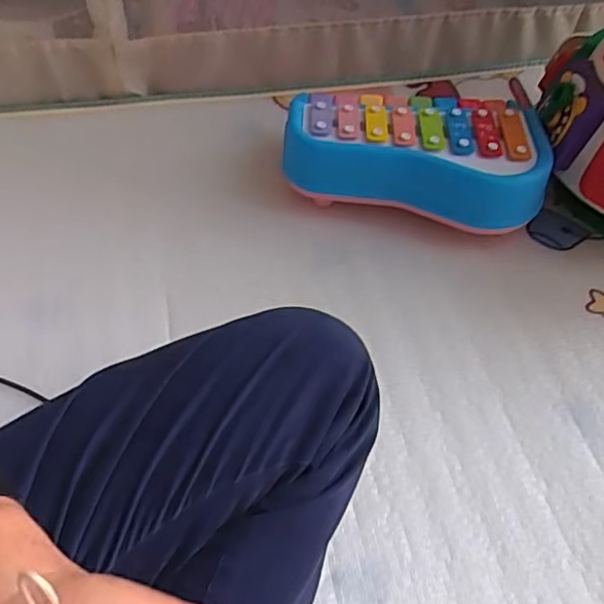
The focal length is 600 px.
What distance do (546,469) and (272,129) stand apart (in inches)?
23.32

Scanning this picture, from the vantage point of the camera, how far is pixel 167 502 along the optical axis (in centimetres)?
34.7

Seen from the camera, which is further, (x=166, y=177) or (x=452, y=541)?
(x=166, y=177)

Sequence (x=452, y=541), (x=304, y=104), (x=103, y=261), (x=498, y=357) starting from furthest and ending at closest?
(x=103, y=261)
(x=304, y=104)
(x=498, y=357)
(x=452, y=541)

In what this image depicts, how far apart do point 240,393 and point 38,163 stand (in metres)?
0.629

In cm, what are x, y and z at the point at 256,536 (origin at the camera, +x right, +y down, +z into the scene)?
(-2.7, 13.7, 35.3)

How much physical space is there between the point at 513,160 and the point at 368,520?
1.427 feet

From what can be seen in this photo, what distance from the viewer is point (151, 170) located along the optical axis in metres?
0.845

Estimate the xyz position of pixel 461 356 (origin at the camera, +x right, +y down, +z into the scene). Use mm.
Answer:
(169, 58, 639)

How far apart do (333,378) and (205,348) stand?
3.50 inches

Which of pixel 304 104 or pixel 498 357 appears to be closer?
pixel 498 357

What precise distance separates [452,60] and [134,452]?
0.848 meters

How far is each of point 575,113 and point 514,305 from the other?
245mm

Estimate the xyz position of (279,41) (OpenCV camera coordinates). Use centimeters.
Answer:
(-3.2, -37.2, 86.4)

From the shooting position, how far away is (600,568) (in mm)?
499

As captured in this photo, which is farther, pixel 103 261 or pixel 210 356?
pixel 103 261

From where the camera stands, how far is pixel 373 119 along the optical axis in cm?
74.3

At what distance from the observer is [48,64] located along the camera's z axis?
792mm

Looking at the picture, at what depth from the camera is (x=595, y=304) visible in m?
0.688

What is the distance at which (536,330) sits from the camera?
666 millimetres

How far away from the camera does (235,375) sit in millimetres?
380

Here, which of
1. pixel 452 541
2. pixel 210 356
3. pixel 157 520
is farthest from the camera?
pixel 452 541

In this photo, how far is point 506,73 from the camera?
3.145 ft
